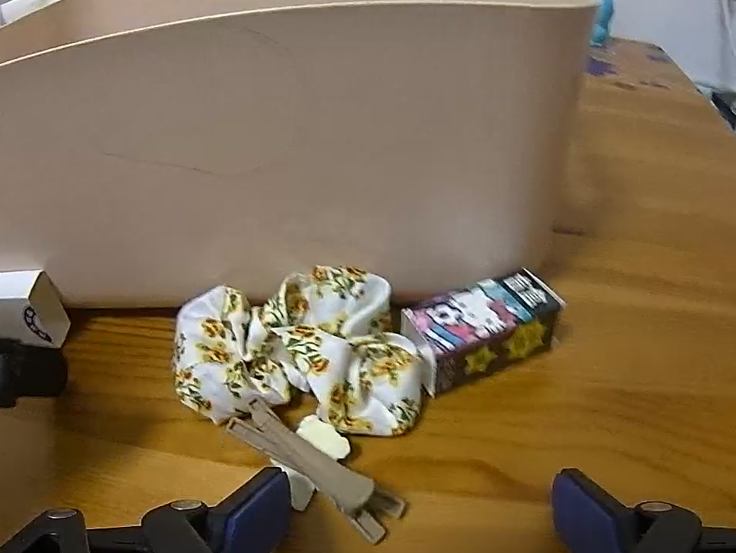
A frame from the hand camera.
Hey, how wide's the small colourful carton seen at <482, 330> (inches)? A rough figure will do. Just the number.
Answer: 1
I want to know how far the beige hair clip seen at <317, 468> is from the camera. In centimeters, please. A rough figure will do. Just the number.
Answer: 16
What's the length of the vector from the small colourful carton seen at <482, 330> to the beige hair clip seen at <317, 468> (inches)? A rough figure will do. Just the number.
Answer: 3
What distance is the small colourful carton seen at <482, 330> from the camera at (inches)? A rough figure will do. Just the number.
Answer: 7
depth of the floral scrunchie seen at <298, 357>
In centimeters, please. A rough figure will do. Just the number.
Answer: 17
